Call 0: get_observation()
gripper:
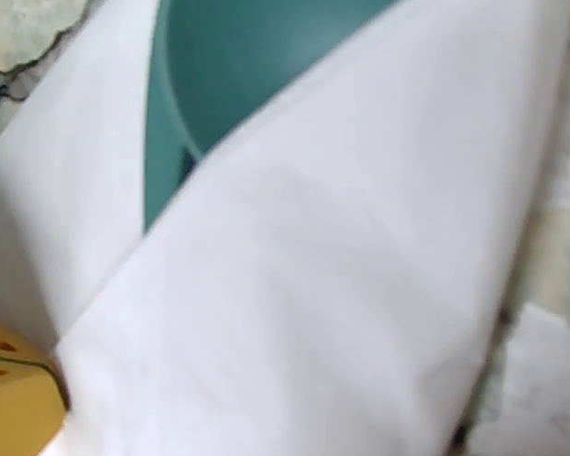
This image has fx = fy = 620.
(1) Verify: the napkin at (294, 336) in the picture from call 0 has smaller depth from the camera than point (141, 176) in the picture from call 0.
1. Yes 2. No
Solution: 1
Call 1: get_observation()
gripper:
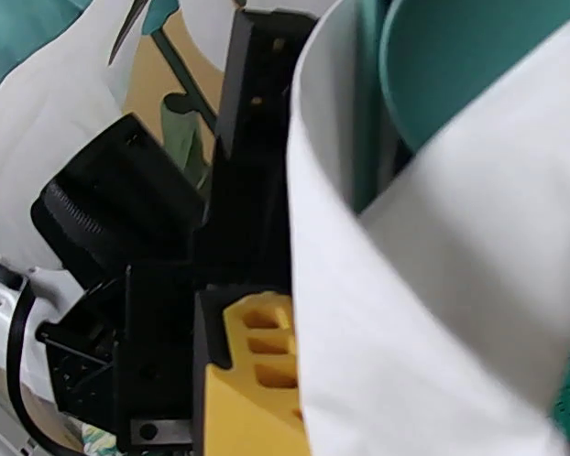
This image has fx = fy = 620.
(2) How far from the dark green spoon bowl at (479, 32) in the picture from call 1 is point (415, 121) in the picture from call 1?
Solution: 1.9 cm
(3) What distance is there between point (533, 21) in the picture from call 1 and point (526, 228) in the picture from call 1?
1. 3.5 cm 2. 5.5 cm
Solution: 1
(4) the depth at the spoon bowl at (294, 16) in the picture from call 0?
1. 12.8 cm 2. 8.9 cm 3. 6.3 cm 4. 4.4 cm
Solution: 3
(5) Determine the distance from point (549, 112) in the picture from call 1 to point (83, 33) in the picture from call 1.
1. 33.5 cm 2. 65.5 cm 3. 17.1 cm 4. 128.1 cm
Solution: 2
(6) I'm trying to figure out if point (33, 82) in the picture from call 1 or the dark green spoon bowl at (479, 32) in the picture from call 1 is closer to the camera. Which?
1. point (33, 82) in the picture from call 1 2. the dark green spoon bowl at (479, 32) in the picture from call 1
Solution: 2
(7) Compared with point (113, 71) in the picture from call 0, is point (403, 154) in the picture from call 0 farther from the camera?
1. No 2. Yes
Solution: 1
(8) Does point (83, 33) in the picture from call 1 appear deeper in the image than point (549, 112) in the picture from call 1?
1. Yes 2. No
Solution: 1
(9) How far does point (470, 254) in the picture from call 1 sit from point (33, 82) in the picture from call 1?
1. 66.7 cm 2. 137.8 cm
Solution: 1
